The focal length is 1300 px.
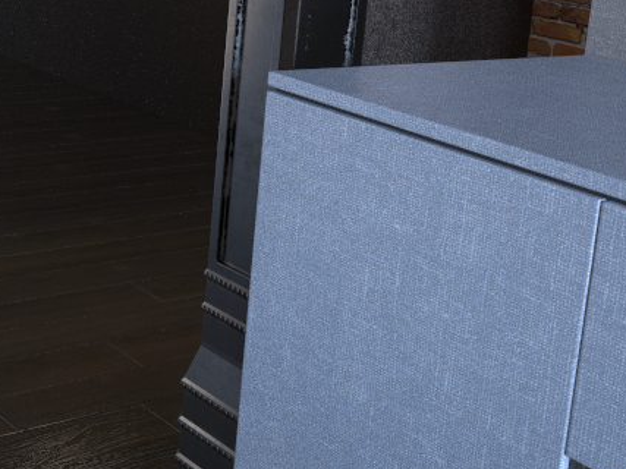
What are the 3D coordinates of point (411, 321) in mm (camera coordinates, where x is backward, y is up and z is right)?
(-1368, -90, 102)

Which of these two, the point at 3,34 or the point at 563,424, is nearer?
the point at 563,424

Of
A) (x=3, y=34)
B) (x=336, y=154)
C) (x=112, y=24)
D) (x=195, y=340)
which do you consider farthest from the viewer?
(x=3, y=34)

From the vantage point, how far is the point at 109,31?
5.31 metres

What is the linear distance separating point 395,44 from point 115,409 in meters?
2.37

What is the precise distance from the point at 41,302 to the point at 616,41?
1.91m

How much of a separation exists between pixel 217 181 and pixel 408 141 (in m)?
0.61

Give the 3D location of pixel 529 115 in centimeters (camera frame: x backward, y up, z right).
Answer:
(-139, 13, 23)

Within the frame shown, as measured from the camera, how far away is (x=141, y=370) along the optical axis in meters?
2.74

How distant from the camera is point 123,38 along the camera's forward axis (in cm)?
523

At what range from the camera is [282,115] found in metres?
1.49

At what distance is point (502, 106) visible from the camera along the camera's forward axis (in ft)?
4.67

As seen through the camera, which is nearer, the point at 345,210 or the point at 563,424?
the point at 563,424

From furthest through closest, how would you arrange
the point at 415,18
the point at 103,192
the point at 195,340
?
the point at 415,18, the point at 103,192, the point at 195,340

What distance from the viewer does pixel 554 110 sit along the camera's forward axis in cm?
143

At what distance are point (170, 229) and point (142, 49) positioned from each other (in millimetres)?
1633

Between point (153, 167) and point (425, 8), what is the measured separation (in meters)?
1.15

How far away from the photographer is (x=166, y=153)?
4532 mm

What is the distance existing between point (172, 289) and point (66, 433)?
32.6 inches

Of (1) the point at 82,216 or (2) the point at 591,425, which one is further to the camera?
(1) the point at 82,216

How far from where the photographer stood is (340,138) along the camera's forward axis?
142 centimetres

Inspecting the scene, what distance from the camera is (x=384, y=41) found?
4551mm

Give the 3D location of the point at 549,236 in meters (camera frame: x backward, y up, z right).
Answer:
(-1.21, 0.00, 0.22)
